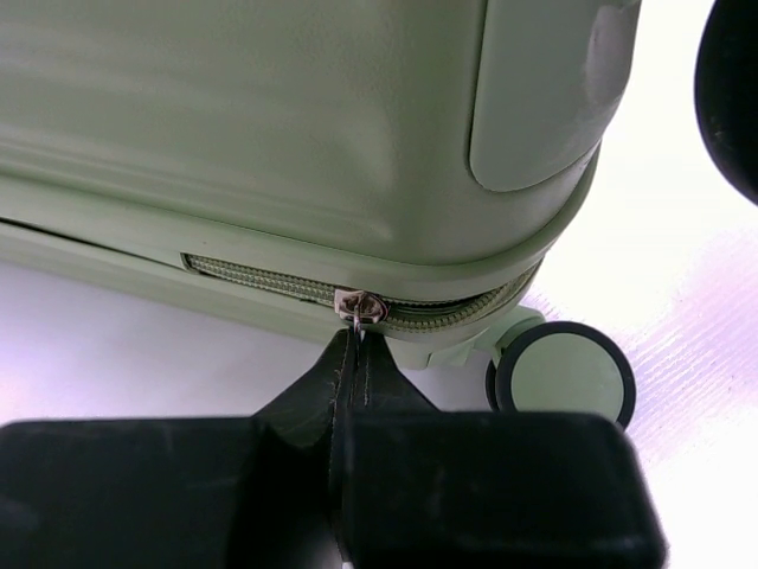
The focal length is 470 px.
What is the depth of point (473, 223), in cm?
9.2
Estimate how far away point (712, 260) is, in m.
0.25
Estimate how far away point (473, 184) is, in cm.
8.2
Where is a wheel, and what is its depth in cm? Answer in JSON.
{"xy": [561, 366], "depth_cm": 20.1}
